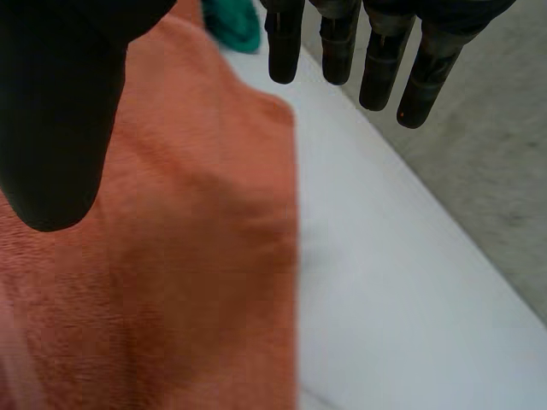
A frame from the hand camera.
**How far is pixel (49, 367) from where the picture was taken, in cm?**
Around 14.2 centimetres

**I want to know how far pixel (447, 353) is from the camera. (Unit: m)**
Around 0.313 metres

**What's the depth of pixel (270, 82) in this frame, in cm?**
Around 49.6 centimetres

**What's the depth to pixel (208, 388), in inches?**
Around 6.8 inches

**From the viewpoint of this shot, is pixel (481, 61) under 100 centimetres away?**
Yep

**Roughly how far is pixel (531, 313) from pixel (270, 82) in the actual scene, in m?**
Around 0.544 metres

